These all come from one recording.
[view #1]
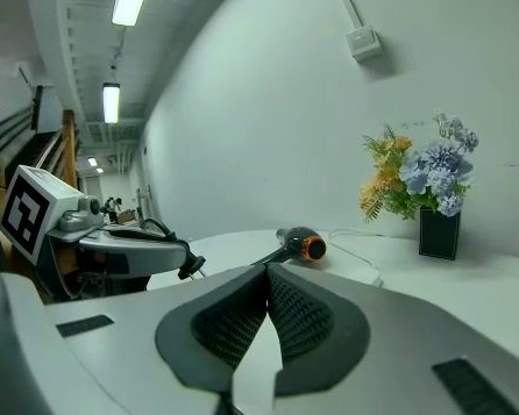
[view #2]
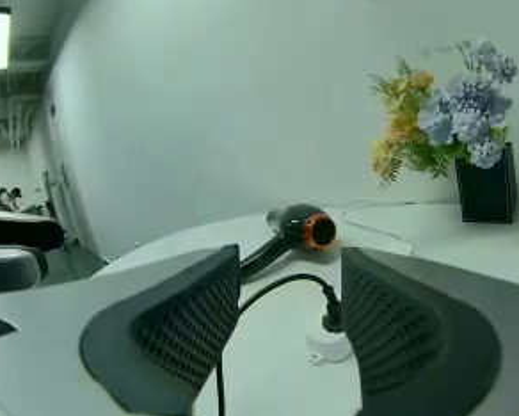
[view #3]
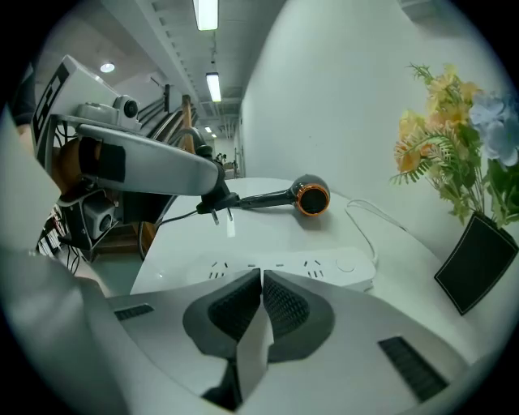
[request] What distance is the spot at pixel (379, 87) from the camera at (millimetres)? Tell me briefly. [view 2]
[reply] Around 394 millimetres.
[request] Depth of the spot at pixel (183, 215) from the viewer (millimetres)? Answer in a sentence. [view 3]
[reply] Its depth is about 308 millimetres.
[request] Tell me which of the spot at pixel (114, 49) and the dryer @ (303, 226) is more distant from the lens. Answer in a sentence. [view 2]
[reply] The spot at pixel (114, 49) is the farther one.
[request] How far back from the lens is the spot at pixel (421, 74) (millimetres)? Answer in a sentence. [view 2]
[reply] It's 361 millimetres away.
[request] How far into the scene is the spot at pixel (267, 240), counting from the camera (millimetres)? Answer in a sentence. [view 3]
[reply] That's 221 millimetres.
